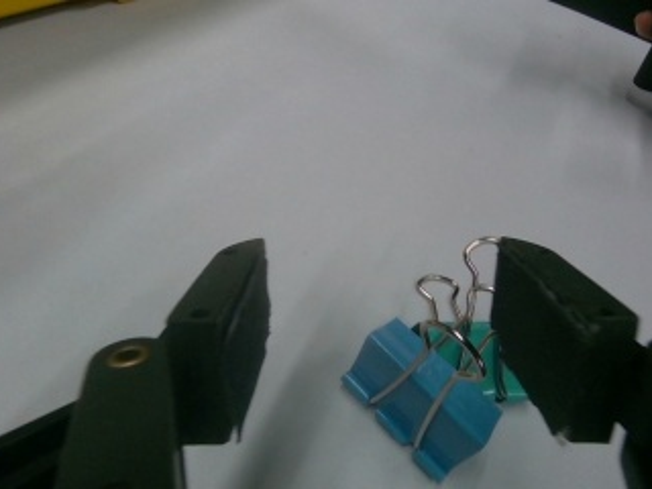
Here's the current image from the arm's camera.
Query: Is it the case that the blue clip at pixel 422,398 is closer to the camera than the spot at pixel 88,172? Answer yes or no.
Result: yes
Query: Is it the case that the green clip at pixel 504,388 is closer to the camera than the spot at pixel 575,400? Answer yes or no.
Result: no
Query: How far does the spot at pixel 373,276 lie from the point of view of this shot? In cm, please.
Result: approximately 17.9 cm
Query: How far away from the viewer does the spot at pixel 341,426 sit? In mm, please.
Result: approximately 138 mm
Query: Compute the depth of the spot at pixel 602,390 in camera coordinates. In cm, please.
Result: approximately 7.0 cm
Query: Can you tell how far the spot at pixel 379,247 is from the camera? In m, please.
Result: approximately 0.189 m
